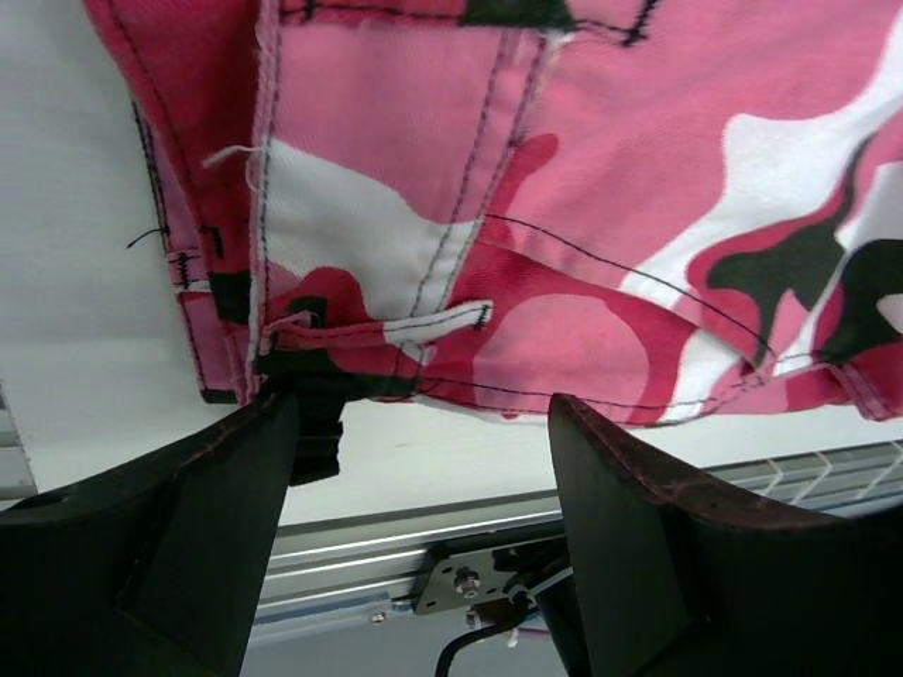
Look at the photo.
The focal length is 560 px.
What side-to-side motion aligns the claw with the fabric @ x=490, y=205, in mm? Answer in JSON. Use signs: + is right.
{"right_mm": 16}

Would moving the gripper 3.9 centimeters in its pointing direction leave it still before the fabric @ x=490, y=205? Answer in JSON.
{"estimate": false}

